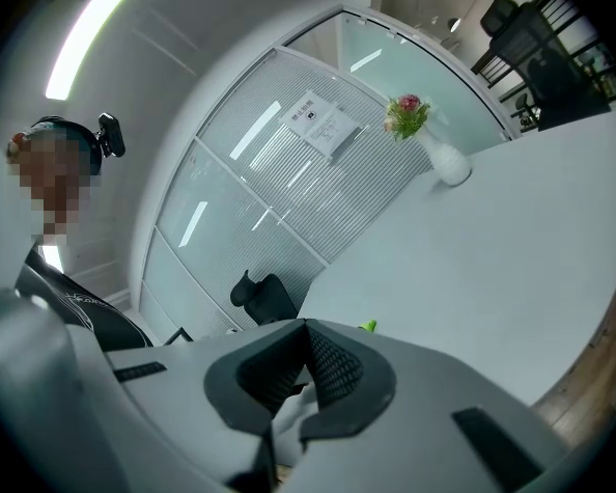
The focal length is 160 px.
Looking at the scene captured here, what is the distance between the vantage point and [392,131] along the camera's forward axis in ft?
1.234

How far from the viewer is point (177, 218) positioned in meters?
1.337

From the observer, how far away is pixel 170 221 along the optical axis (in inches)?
53.85

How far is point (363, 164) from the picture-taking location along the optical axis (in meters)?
0.940

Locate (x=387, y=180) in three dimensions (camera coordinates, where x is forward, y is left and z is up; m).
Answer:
(0.929, -0.526, 0.442)

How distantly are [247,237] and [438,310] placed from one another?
1249 mm

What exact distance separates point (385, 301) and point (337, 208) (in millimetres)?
811

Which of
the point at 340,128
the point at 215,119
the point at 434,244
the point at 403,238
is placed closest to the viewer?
the point at 434,244

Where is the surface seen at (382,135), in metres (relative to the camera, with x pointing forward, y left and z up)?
(0.869, -0.500, 0.753)

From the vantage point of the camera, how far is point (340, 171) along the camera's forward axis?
3.212 ft

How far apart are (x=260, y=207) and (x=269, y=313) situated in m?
0.825

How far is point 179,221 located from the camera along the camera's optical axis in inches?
52.67

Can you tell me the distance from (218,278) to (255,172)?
1.019m

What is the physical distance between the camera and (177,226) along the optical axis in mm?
1357

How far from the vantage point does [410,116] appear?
306 mm

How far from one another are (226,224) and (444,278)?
54.75 inches

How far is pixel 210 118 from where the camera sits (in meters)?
1.061

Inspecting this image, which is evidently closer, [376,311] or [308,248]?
[376,311]

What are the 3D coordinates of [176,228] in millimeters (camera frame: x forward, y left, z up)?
(1366, 1374, 182)

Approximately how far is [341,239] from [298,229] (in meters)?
0.317

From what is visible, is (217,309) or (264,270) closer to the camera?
(264,270)

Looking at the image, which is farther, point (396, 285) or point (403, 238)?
point (403, 238)

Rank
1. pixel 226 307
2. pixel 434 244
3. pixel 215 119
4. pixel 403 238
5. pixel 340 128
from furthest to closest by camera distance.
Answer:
pixel 226 307
pixel 215 119
pixel 340 128
pixel 403 238
pixel 434 244
